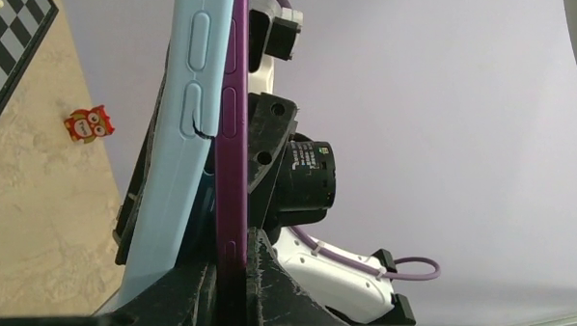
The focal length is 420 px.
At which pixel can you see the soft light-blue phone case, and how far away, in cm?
[185, 124], 8.5 cm

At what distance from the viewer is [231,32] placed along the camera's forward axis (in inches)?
3.43

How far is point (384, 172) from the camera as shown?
2.633 ft

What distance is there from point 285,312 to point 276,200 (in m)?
0.250

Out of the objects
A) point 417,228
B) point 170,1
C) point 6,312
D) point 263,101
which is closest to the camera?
point 263,101

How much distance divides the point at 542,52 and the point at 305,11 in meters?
0.438

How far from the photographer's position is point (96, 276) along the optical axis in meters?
0.636

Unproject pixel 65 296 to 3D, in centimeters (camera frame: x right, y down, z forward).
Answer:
(-31.0, 18.5, 54.8)

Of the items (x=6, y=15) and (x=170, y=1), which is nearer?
(x=6, y=15)

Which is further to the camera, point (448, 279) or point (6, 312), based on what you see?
point (448, 279)

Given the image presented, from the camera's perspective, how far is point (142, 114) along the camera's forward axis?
0.785 m

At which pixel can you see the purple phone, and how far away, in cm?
(233, 153), 9.2 cm

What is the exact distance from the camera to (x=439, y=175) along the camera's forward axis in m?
0.804

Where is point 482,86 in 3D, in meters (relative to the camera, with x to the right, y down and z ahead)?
(0.356, -0.141, 0.788)

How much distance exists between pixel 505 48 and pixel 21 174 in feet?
2.692

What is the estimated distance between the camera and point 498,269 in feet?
2.697

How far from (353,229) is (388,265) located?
1.049 ft

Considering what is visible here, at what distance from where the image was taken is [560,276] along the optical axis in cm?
82.4

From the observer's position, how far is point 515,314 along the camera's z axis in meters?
0.830
